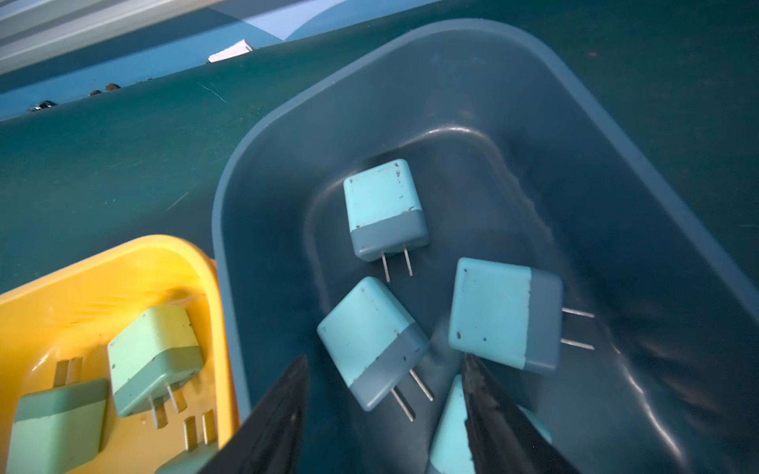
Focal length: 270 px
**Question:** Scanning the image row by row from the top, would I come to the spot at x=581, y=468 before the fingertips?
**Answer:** No.

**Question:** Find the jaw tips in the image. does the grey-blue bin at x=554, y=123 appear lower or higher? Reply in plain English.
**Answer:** The grey-blue bin at x=554, y=123 is higher in the image.

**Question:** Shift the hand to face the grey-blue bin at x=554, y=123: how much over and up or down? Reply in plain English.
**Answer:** Jog 7.1 centimeters right and 7.3 centimeters up.

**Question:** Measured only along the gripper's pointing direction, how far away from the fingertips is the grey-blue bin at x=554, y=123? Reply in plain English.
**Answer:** Roughly 6.1 centimeters.

